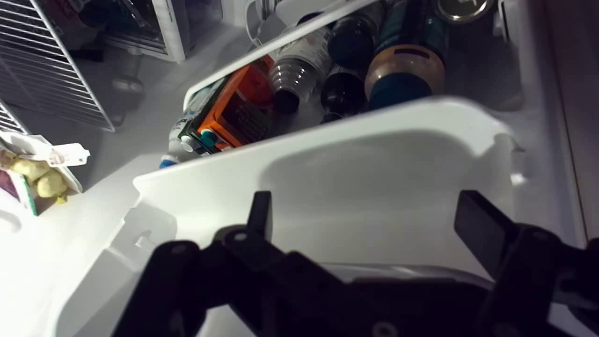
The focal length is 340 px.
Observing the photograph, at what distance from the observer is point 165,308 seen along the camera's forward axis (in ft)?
0.275

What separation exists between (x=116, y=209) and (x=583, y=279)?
0.762 metres

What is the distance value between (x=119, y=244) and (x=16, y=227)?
0.342 metres

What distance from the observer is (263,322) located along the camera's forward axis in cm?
10.2

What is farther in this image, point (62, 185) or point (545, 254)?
point (62, 185)

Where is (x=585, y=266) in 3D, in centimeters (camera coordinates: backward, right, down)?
(-11.1, 9.2, 3.1)

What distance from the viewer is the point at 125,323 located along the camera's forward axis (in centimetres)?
7.9

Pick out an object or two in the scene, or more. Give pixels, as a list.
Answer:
- white door bin (383, 178)

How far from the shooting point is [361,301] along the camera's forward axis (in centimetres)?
7.8

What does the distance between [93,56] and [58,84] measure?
0.255 meters

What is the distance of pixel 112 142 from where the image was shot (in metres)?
0.807

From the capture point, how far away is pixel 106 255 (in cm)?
49.5

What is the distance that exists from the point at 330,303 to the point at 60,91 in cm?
89.1

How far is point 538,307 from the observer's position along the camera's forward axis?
3.05 inches

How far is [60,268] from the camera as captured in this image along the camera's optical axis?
636mm

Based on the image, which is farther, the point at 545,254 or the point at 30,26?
the point at 30,26

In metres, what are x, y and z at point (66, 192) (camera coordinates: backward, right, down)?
(-0.723, -0.494, 0.049)

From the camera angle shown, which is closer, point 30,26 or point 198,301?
point 198,301
